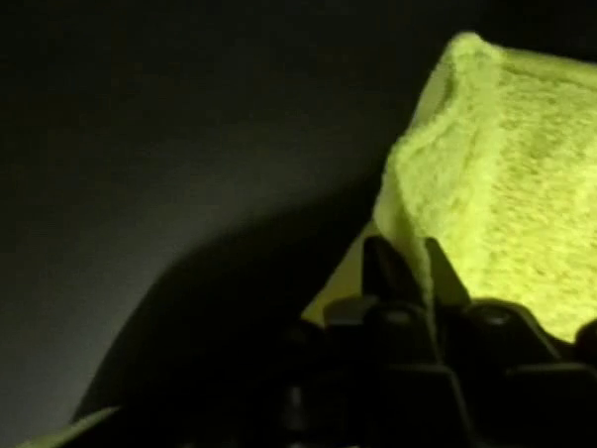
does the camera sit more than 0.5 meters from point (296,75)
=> no
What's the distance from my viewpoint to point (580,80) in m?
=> 0.188
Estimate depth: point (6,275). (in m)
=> 0.278
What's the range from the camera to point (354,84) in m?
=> 0.217
